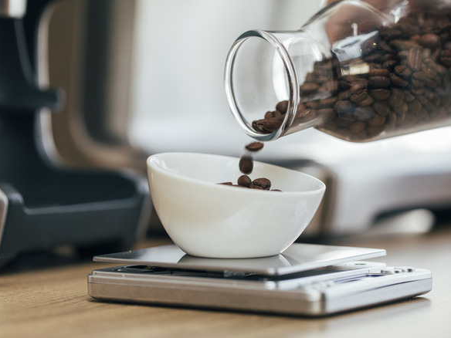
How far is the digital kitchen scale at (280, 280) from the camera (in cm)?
70.9
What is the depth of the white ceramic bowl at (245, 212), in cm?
71.7
